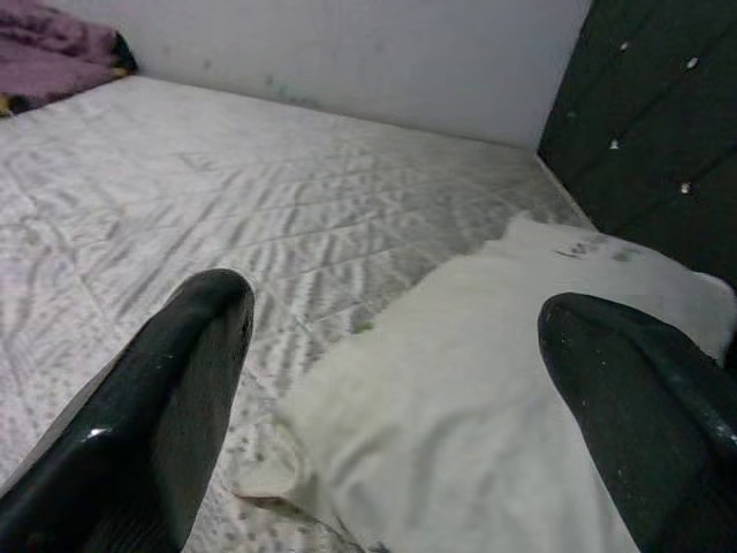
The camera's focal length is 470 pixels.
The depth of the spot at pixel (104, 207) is 0.747 metres.
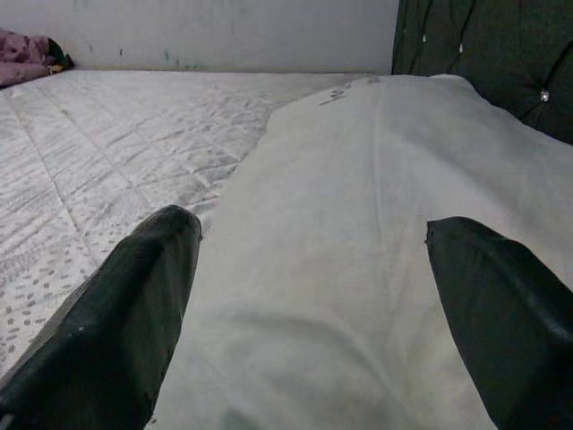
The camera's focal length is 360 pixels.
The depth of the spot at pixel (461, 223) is 0.092 metres.
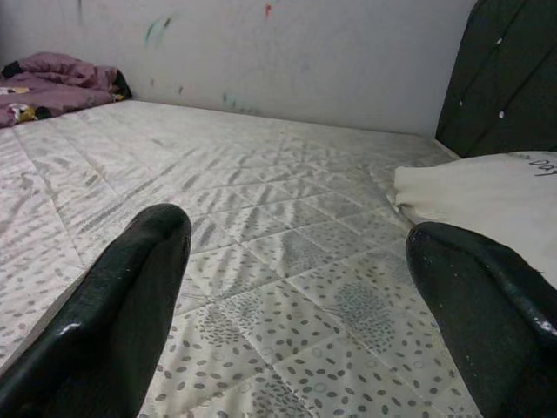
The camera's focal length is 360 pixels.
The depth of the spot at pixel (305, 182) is 0.758 metres.
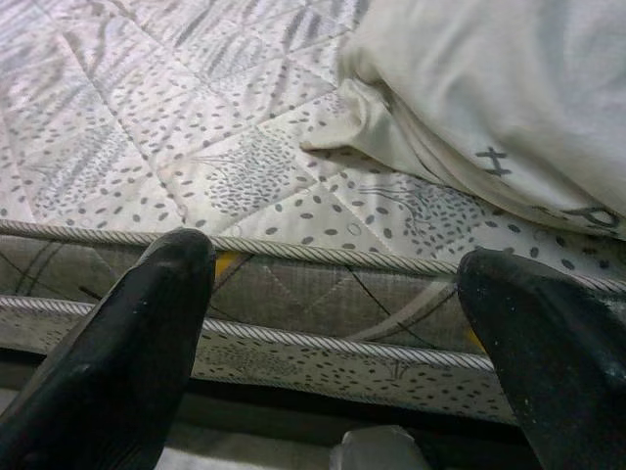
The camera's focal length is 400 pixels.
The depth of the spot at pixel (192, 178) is 0.323 metres.
